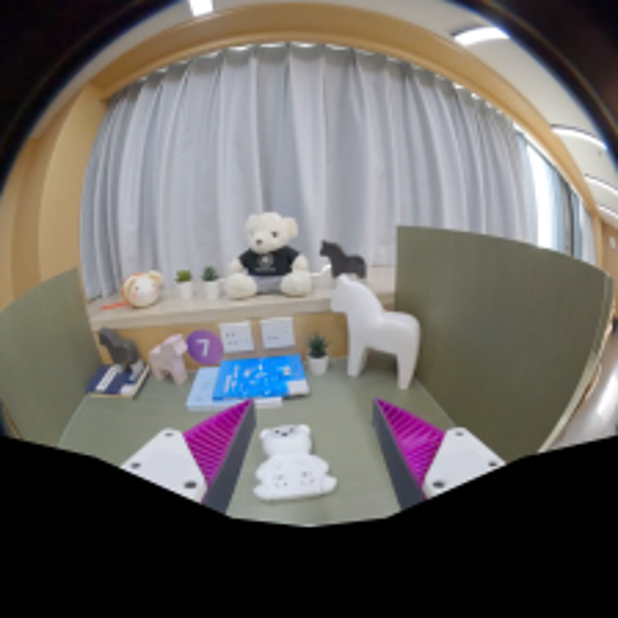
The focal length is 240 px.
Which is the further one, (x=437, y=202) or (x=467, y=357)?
(x=437, y=202)

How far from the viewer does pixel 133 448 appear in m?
0.354

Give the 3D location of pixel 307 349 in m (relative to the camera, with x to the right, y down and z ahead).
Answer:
(-0.005, 0.118, 0.698)

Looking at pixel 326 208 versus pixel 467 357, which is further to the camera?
pixel 326 208

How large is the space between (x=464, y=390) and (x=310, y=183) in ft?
2.934

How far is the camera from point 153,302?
67.9cm

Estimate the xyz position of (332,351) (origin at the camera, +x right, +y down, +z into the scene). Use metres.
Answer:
(0.069, 0.130, 0.712)

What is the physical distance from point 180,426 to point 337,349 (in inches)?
19.23

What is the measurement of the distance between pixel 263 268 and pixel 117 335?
521 mm

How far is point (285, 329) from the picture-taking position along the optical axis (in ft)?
2.173

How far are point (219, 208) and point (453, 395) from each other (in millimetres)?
1019

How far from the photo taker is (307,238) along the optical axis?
3.158ft

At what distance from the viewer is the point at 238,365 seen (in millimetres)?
648

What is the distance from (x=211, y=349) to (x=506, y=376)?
2.348ft

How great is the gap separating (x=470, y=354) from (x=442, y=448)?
1.285ft

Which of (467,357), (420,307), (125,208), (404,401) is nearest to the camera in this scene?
(467,357)

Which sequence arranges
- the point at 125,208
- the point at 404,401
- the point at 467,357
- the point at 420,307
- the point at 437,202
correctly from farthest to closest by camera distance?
1. the point at 437,202
2. the point at 125,208
3. the point at 420,307
4. the point at 404,401
5. the point at 467,357

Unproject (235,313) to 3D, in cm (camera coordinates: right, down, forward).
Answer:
(-20.0, 1.3, 63.6)

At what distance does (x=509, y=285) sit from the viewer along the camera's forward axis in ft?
0.902

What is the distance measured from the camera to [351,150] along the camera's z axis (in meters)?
0.959

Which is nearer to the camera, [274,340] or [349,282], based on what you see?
[349,282]

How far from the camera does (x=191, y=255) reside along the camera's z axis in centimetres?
103.5

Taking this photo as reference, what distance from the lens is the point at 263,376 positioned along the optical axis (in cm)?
60.1
